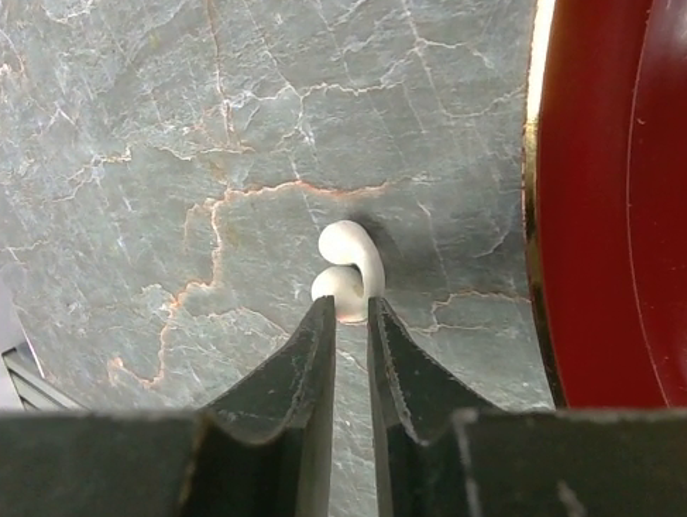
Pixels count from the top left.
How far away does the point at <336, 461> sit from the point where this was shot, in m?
That's 0.213 meters.
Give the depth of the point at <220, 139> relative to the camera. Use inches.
Approximately 7.0 inches.
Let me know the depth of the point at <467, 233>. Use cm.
The depth is 13.3 centimeters.
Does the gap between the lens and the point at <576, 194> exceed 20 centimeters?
no
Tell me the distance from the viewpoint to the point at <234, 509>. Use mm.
It's roughly 51 millimeters from the lens.
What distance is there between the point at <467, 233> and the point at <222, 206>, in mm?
~95 millimeters
